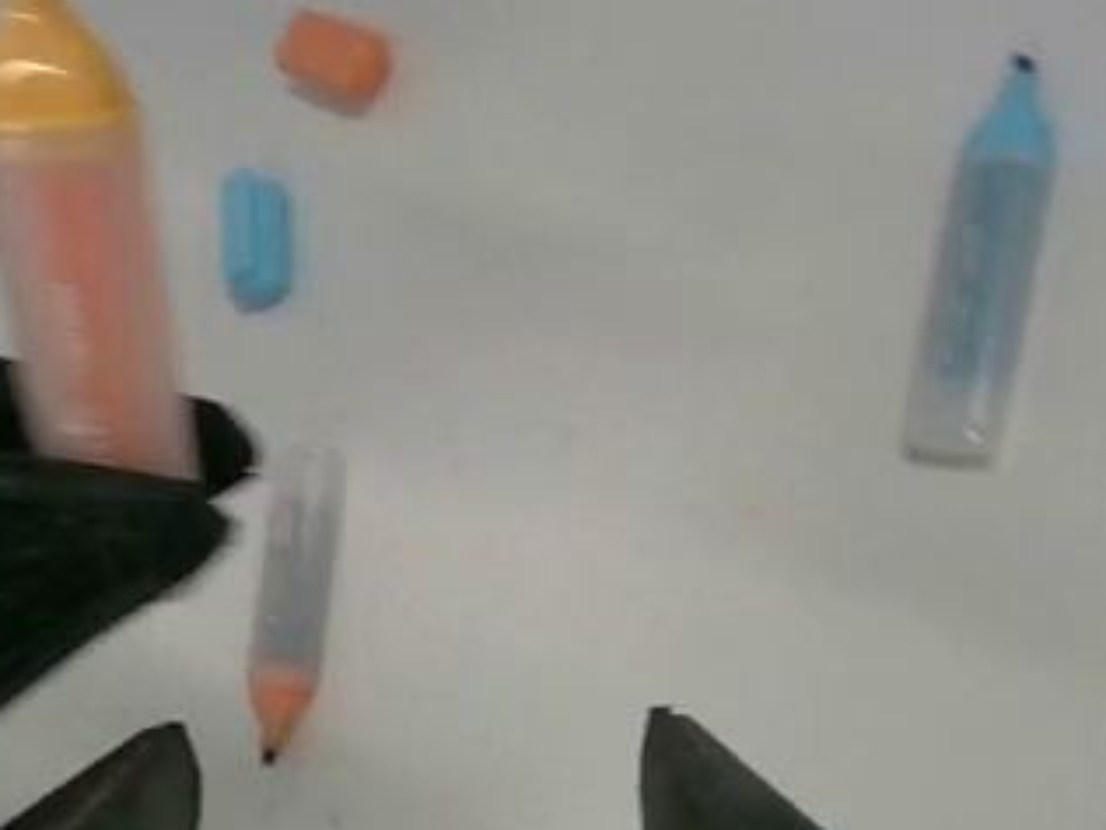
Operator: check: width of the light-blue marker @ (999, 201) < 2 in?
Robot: yes
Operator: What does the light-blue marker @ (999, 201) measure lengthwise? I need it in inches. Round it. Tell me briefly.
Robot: Approximately 4 in.
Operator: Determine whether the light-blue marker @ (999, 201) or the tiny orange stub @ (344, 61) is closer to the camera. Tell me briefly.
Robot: The light-blue marker is nearer.
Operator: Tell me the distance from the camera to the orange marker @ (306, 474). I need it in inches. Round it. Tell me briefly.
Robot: Approximately 18 in.
